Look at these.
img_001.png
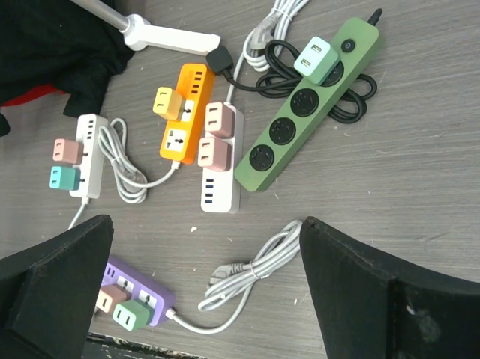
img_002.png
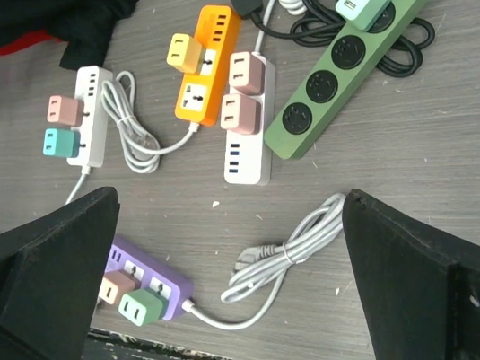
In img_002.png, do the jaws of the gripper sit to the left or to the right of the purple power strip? right
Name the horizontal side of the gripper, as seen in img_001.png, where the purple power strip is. left
